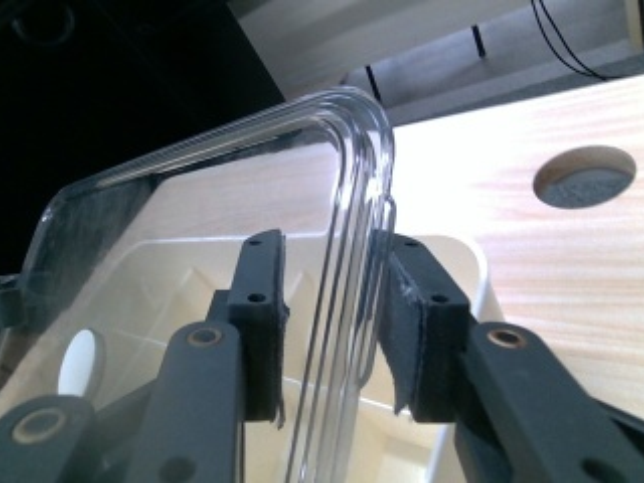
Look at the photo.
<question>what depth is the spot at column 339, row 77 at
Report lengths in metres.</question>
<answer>approx. 1.624 m</answer>
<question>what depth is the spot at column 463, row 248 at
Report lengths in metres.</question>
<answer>approx. 0.173 m</answer>
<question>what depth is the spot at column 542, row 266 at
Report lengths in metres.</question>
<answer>approx. 0.237 m</answer>
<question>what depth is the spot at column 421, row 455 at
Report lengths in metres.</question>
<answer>approx. 0.204 m</answer>
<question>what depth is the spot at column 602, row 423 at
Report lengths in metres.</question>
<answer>approx. 0.057 m</answer>
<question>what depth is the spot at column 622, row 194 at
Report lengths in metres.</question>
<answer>approx. 0.239 m</answer>
